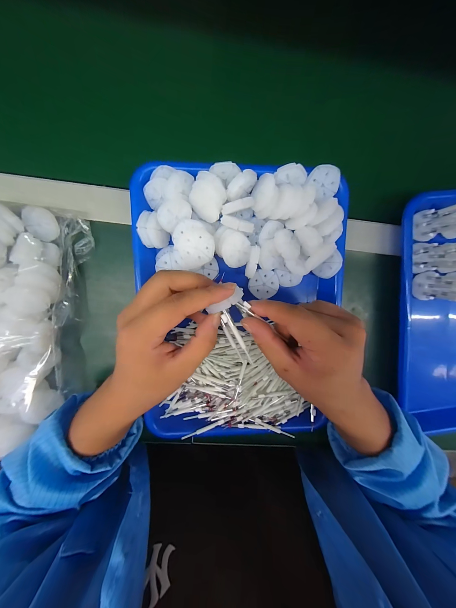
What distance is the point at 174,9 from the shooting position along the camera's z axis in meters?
0.487

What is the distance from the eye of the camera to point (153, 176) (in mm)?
223

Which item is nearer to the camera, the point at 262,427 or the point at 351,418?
the point at 351,418

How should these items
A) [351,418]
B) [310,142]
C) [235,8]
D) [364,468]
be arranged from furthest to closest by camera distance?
[310,142] → [235,8] → [364,468] → [351,418]

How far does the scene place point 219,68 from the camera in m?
0.589

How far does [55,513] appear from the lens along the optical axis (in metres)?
0.223

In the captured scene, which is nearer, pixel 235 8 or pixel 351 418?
pixel 351 418

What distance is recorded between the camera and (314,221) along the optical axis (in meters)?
0.231

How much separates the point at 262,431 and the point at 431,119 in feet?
2.407

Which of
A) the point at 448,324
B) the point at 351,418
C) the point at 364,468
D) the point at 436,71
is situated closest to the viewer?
the point at 351,418

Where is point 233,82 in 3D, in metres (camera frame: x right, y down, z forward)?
(0.015, -0.652, 0.611)

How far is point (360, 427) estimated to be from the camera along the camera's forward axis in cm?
20.8

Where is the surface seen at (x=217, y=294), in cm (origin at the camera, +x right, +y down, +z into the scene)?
(-0.9, -0.8, 17.0)

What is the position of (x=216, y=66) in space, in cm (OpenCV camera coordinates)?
(-3.2, -66.7, 58.3)

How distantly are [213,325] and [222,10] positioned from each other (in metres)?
0.807

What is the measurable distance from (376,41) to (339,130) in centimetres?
16.3

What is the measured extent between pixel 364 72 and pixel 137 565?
96.0cm

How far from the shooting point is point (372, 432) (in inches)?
8.54

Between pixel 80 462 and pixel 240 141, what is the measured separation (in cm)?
91.2

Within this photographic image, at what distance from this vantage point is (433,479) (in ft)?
0.725

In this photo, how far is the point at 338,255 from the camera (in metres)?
0.243

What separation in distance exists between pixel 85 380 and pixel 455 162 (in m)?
0.989

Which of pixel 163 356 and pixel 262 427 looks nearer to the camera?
pixel 163 356
